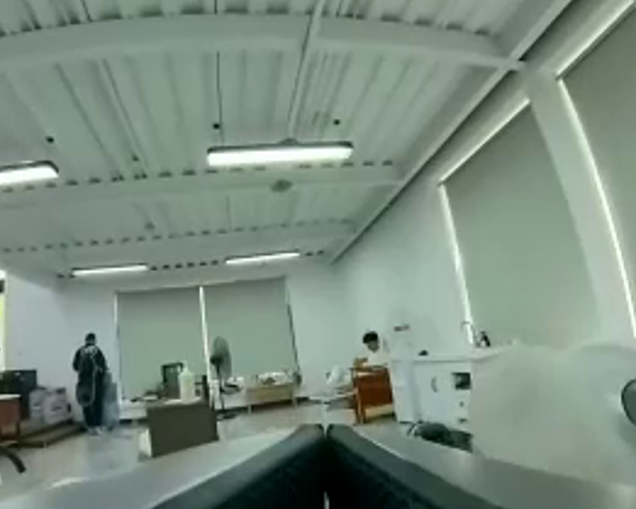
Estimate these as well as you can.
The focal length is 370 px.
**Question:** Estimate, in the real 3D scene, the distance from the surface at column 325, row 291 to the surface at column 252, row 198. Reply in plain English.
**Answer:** Around 6.4 feet.

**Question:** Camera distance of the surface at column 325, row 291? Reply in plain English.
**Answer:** I'd say 17.8 feet.

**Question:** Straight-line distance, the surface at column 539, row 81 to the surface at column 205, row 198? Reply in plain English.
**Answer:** Straight line: 11.3 feet.

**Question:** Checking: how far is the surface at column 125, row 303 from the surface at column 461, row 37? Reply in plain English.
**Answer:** My estimate is 17.4 feet.

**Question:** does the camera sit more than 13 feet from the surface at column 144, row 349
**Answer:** Yes.

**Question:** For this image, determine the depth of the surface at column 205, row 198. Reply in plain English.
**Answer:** About 13.2 feet.

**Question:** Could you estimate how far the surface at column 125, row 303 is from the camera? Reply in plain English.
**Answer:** About 16.6 feet from the camera.

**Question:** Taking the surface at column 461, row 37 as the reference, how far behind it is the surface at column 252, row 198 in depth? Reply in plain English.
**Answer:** Roughly 6.6 feet.

